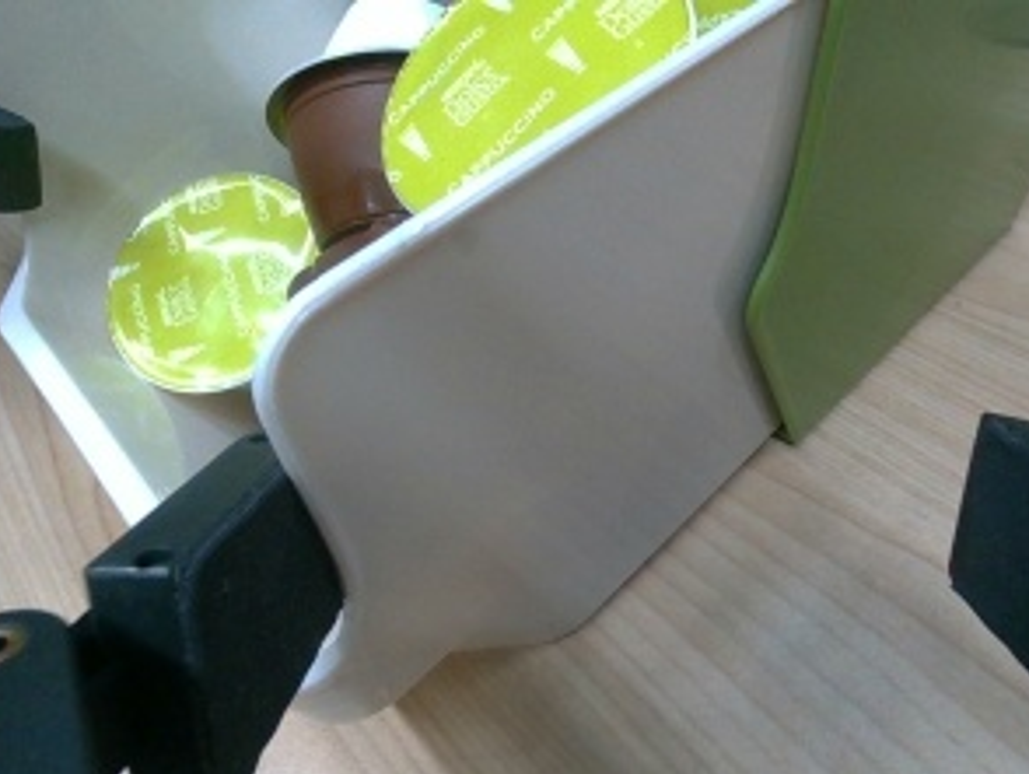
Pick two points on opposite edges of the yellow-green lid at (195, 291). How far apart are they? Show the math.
Actual size ≈ 5.1 cm
Edge pixels: (149, 380), (257, 176)
Size in pixels = sqrt((257 - 149)^2 + (380 - 176)^2) = 231 px
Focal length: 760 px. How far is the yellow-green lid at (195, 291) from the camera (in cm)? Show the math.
Distance from the camera = focal length * actual size / size in pixels = 760 * 5.1 / 231 = 16.8 cm
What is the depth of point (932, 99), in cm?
13.6
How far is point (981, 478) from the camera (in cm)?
9.1
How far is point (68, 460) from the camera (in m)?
0.208
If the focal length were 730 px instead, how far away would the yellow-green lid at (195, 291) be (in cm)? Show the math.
Distance from the camera = focal length * actual size / size in pixels = 730 * 5.1 / 231 = 16.1 cm
